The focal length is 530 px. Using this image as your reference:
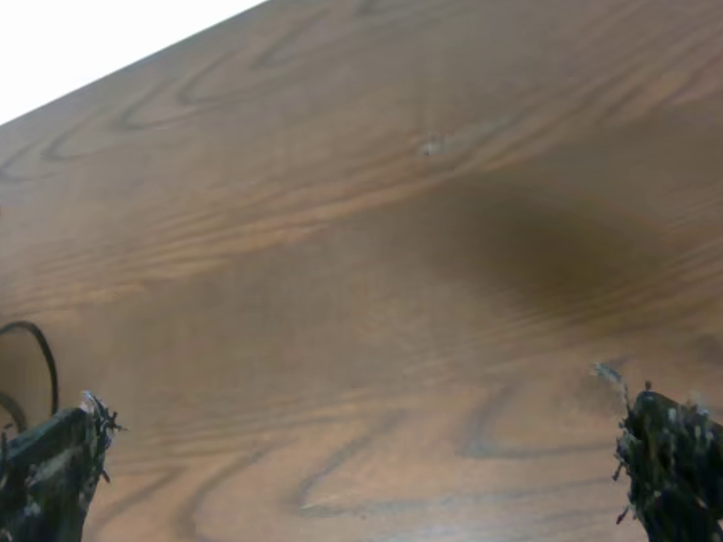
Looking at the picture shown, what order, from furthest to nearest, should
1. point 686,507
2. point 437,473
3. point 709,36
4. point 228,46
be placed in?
point 228,46 > point 709,36 > point 437,473 > point 686,507

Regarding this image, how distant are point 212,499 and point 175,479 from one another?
0.040 m

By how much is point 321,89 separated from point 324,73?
2.1 centimetres

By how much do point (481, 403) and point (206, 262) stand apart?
28.9 centimetres

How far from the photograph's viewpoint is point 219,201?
1.748ft

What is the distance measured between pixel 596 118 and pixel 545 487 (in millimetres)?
292

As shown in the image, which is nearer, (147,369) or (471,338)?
(471,338)

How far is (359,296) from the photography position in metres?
0.443

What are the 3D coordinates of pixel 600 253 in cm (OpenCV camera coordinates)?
(17.8, -1.3, 39.4)

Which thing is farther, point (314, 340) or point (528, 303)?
point (314, 340)

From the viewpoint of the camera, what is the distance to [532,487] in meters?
0.349

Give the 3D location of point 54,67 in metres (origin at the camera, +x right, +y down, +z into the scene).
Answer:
(-0.400, -0.265, 0.662)

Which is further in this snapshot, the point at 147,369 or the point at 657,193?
the point at 147,369

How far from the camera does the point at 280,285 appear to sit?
18.55 inches

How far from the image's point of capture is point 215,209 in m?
0.531

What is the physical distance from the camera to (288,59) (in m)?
0.582

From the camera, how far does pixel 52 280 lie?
566 mm

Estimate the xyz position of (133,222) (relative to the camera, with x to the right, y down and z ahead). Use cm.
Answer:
(-24.8, -5.3, 56.1)

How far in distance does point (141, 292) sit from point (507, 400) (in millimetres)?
361

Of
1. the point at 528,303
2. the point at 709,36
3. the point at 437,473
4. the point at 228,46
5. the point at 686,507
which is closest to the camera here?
the point at 686,507

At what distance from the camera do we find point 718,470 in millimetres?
73

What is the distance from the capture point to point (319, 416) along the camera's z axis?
413mm

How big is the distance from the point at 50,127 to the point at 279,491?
0.574 m
